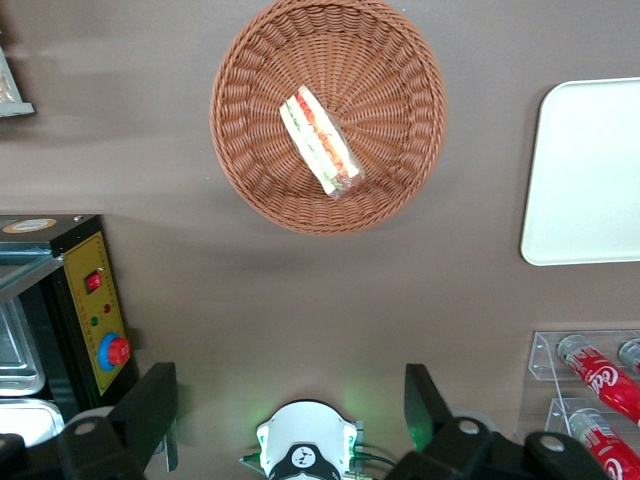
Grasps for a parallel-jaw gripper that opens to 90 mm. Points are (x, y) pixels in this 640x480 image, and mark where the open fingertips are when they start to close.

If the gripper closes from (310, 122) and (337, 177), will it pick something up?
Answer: No

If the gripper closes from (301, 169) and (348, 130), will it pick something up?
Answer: Yes

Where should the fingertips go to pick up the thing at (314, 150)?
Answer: [[304, 170], [347, 134]]

